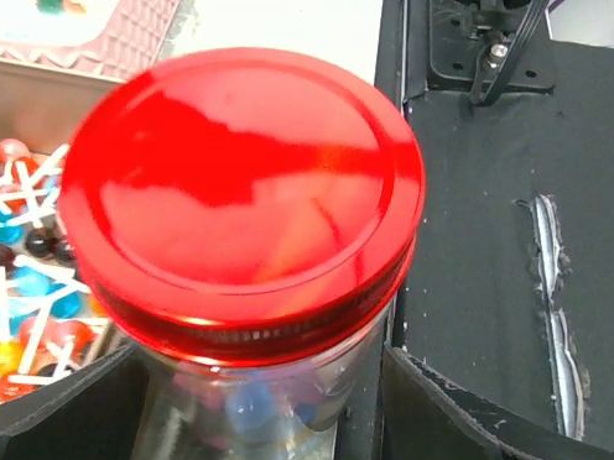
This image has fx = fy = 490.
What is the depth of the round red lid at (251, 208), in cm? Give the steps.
True span ~ 6.1 cm
Edge pixels: (64, 177), (414, 235)
Span in pixels = sqrt((414 - 64)**2 + (235 - 177)**2) = 355 px
Depth = focal length * true span / span in pixels = 490 * 6.1 / 355 = 8.4 cm
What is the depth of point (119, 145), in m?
0.09
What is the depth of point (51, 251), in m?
0.21
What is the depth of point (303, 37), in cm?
29.6
